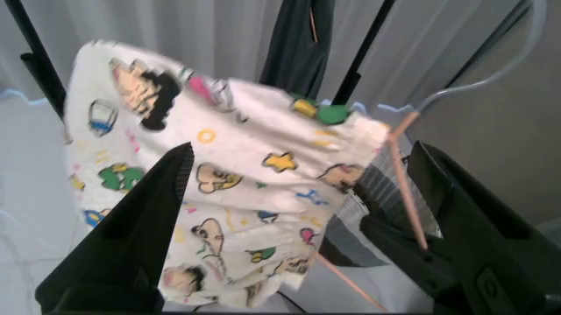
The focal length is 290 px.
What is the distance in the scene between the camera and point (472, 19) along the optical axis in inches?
54.23

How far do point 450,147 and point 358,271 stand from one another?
85.5 centimetres

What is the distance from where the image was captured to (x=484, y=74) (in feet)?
4.45

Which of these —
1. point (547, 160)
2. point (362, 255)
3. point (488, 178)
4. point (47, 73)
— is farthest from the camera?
point (488, 178)

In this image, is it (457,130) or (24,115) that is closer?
(24,115)

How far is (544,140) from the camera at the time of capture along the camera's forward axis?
1.14m

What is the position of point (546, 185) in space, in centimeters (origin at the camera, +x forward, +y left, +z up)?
(114.2, -109.1, -10.0)

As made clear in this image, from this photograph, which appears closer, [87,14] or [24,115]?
[87,14]

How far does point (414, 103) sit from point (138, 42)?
164.6 centimetres

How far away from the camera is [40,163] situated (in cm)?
116.9

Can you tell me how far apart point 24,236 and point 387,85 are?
181.9cm

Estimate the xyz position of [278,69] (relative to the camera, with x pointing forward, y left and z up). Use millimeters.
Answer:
(683, 0, 219)

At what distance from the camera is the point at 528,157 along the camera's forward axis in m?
1.19

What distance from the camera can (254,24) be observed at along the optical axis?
1219mm

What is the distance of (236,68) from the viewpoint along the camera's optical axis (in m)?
1.42

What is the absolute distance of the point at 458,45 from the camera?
1505 mm

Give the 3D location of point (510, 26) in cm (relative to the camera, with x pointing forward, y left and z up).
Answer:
(125.4, -104.1, 60.2)

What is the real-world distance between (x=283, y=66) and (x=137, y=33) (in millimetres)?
861

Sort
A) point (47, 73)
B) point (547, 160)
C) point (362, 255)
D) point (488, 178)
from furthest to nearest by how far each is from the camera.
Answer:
point (488, 178) → point (547, 160) → point (362, 255) → point (47, 73)

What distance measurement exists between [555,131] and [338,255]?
38.99 inches

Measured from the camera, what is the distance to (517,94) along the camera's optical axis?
1222 millimetres

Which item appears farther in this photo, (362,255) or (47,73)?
(362,255)

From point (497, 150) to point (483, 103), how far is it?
235 millimetres
